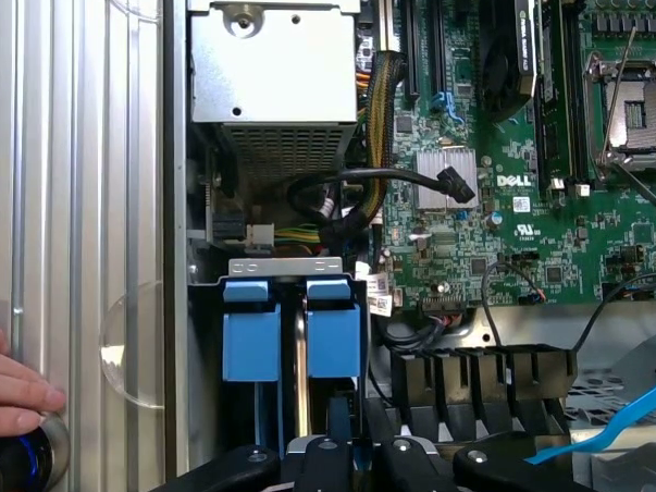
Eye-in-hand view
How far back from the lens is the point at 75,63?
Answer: Somewhere near 32.8 cm.
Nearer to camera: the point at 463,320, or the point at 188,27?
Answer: It looks like the point at 188,27 is nearer.
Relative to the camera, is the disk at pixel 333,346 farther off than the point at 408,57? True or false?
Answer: false
